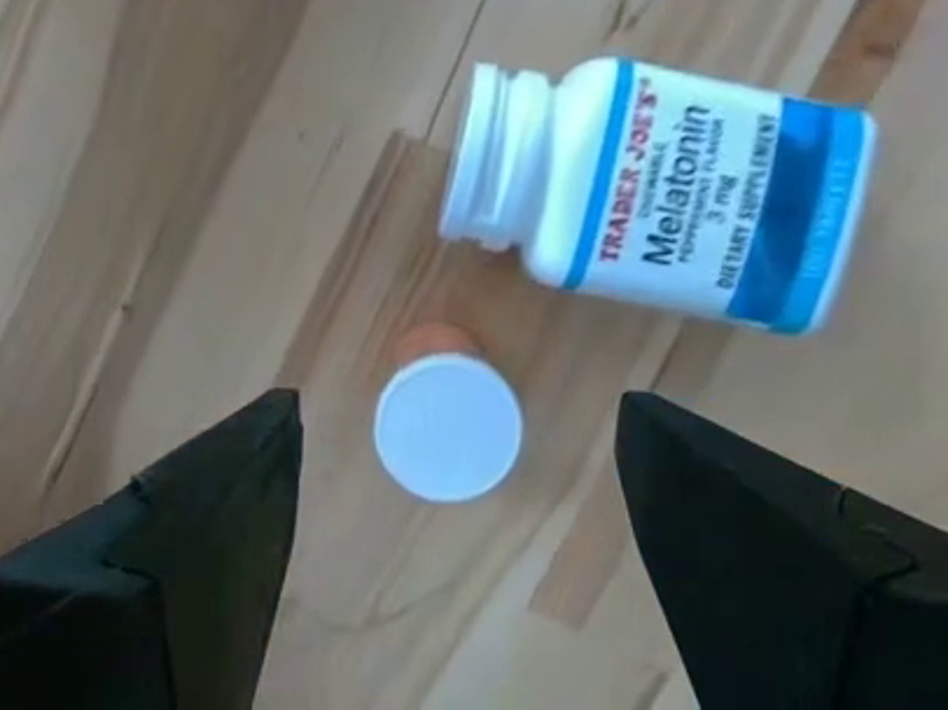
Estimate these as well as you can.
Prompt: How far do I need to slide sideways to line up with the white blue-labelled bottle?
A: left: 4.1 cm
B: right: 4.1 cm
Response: B

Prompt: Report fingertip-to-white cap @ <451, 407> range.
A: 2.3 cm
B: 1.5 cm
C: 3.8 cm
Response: C

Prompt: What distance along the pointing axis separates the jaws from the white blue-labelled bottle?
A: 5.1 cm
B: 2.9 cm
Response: A

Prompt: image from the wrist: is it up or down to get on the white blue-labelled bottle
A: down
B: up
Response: B

